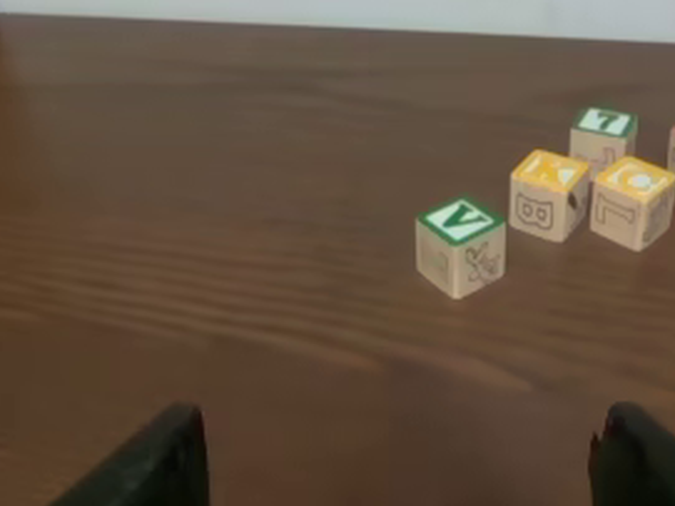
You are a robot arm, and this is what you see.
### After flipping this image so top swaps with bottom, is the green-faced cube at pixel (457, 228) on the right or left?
right

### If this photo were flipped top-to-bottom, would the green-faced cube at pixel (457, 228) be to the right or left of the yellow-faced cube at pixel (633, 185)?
left

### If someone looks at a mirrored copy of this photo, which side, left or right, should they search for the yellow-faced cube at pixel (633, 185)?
left

